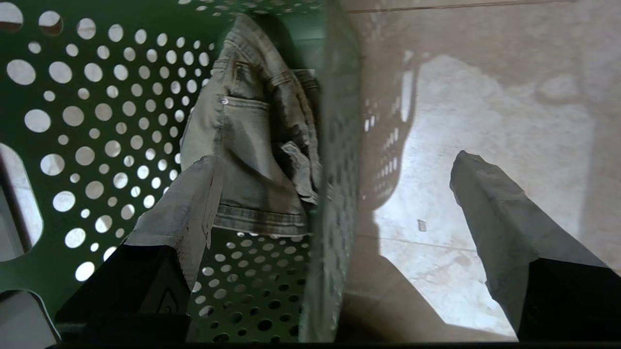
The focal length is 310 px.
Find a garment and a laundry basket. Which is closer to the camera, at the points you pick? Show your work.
Garment: pixel (251, 120), depth: about 38.4 cm
Laundry basket: pixel (106, 59), depth: about 32.9 cm
Comparison: 32.9 < 38.4
Closer to the camera: laundry basket
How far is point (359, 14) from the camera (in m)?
0.422
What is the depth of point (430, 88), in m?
0.423
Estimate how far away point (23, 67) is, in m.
0.265
